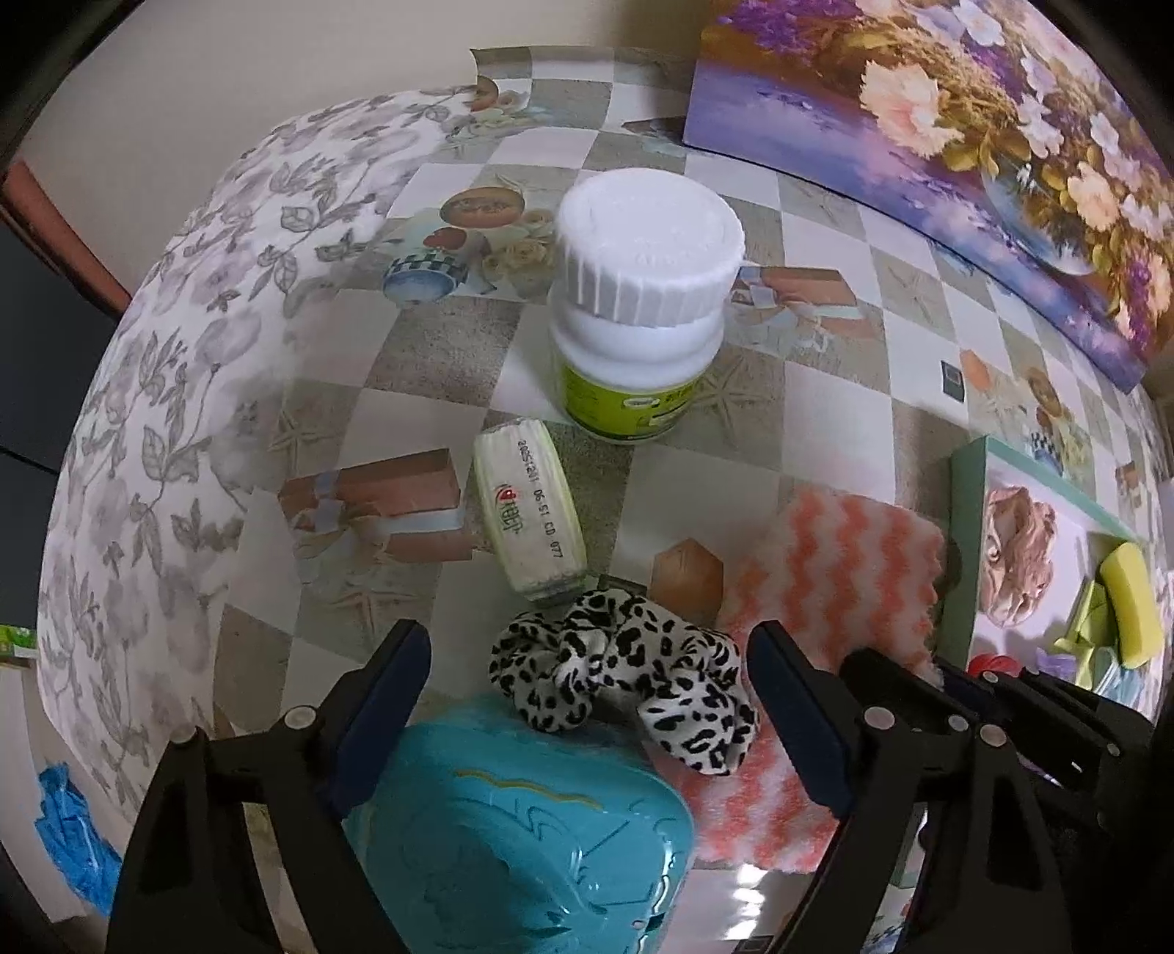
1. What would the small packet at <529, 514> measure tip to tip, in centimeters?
It's 5.0 cm long.
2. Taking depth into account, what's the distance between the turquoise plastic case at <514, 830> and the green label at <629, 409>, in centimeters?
Somewhere around 12.6 cm.
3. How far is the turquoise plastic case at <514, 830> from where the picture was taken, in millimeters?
Around 78 mm.
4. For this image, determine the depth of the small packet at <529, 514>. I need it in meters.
0.118 m from the camera.
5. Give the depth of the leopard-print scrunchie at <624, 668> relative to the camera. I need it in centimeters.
Its depth is about 11.4 cm.
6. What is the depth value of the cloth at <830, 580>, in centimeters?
Maybe 13.3 cm.
